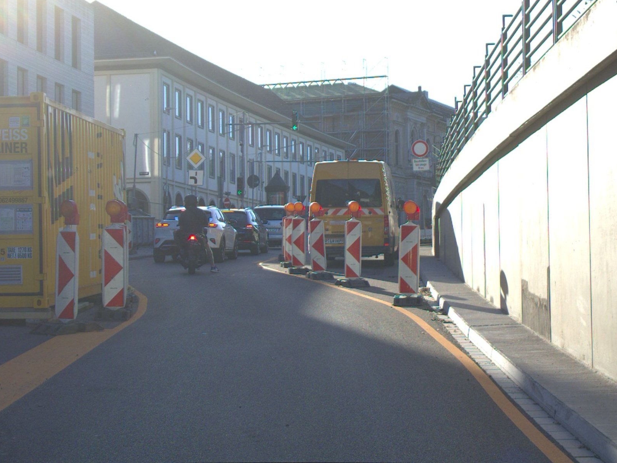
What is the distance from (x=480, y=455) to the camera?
8.11 meters

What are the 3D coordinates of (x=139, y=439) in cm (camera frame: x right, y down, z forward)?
(-110, 135, 862)

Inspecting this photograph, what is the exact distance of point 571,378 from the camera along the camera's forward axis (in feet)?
35.1

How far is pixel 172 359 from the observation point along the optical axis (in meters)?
12.9

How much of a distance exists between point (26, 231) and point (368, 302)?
6.23 m

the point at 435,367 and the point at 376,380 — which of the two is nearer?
the point at 376,380

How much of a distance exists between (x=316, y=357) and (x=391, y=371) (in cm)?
125

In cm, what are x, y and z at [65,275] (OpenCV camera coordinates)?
(-281, 50, 1526)

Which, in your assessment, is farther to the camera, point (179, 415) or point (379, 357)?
point (379, 357)

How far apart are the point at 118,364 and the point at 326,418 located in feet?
11.3

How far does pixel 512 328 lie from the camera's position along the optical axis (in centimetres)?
1473

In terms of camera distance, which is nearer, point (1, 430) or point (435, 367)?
point (1, 430)

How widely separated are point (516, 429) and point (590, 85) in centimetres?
328

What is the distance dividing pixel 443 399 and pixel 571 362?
1827 mm

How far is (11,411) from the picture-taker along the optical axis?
9773mm

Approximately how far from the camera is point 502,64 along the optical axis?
61.0 feet

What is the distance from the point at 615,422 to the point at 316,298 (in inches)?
497

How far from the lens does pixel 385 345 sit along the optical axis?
14.4 m

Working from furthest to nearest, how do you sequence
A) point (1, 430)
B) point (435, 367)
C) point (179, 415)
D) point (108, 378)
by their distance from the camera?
point (435, 367) → point (108, 378) → point (179, 415) → point (1, 430)

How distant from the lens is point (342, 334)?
15568mm

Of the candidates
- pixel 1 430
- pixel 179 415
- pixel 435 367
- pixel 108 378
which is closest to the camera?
pixel 1 430

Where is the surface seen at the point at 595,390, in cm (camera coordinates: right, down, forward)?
(216, 119, 1001)

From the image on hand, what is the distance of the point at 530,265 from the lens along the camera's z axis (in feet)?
48.9
